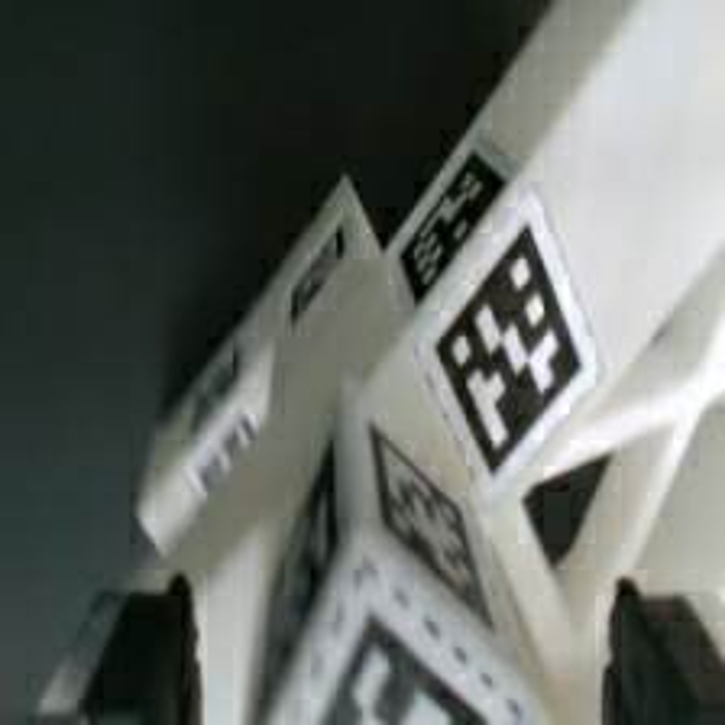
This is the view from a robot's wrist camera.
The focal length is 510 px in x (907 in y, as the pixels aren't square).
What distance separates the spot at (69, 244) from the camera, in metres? 0.176
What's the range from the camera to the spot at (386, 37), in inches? 6.8
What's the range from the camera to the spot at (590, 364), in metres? 0.107
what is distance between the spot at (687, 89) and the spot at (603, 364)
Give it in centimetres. 3.4
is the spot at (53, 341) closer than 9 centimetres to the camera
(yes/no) no
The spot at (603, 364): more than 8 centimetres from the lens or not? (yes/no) yes
